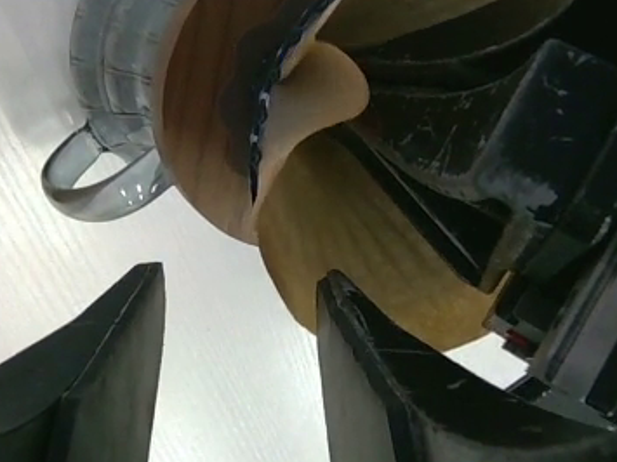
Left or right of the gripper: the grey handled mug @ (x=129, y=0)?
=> left
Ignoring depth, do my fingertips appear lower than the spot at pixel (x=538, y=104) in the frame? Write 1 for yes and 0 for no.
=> 1
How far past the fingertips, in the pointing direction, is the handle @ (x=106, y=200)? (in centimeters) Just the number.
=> 6.0
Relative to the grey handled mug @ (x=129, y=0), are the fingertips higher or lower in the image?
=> lower
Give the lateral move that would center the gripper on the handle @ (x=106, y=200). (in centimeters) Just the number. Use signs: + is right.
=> -4.3
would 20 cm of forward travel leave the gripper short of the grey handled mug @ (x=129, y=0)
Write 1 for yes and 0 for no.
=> 0
